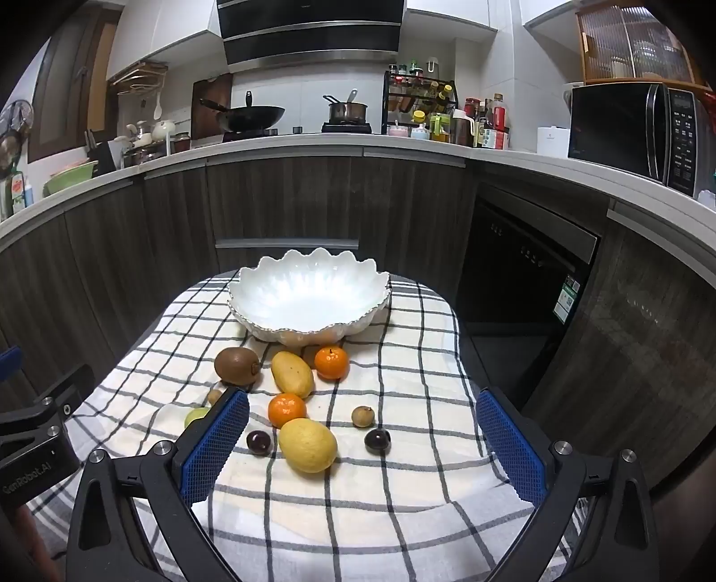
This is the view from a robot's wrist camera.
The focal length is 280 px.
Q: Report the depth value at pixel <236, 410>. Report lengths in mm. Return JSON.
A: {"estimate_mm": 92}
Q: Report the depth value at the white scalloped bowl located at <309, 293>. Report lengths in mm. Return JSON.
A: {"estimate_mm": 556}
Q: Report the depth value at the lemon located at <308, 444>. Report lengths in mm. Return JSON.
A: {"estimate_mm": 233}
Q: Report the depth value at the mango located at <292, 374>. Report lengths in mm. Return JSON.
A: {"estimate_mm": 336}
